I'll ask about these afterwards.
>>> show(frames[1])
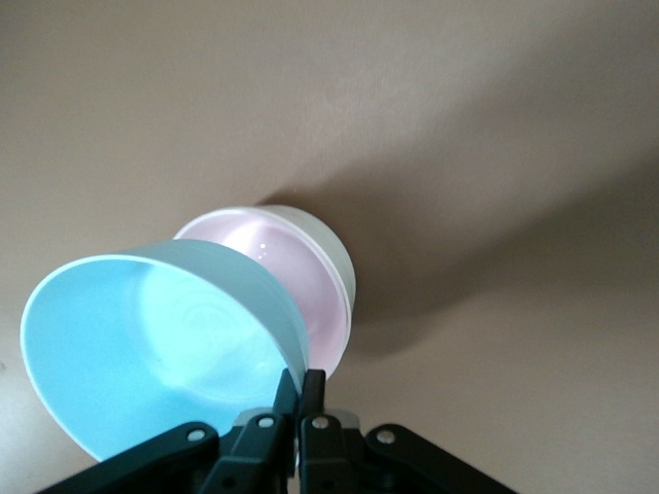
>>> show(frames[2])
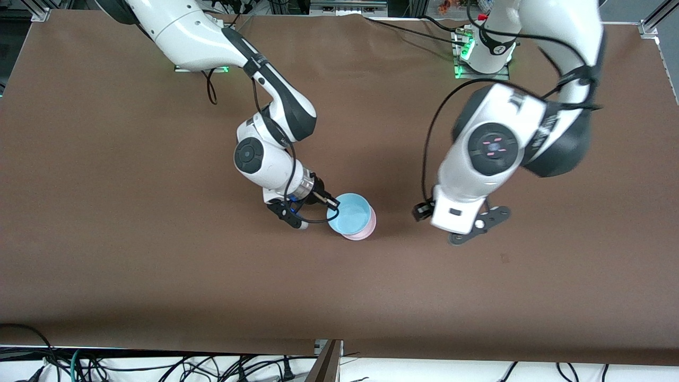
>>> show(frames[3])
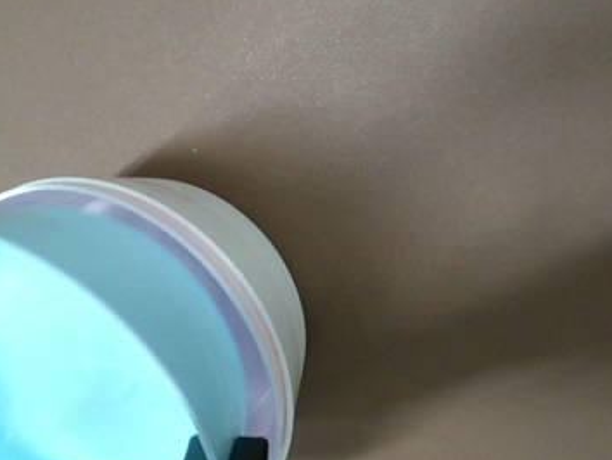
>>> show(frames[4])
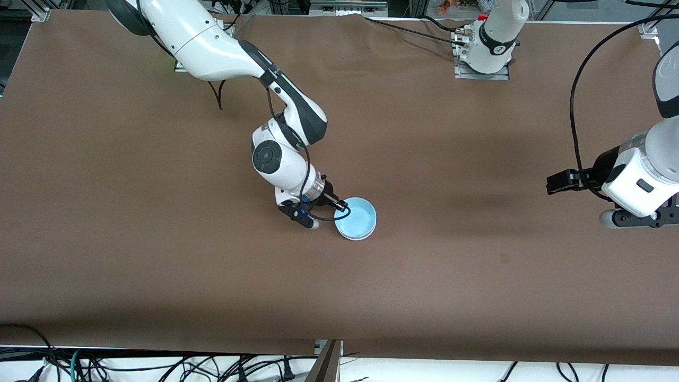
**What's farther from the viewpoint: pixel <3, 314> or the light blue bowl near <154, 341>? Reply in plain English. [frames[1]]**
Pixel <3, 314> lies farther out.

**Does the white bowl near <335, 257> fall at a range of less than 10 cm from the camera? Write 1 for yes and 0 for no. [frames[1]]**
0

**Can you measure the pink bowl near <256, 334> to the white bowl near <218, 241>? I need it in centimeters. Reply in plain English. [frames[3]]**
The distance is about 3 cm.

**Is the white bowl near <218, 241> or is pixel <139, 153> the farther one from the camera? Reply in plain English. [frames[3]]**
Pixel <139, 153>, by depth.

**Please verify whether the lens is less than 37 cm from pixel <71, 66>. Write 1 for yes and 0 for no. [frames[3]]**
1

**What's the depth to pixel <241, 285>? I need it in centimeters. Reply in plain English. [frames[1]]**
Its depth is about 14 cm.

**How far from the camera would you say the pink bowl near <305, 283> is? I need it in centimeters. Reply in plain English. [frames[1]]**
Its depth is about 25 cm.

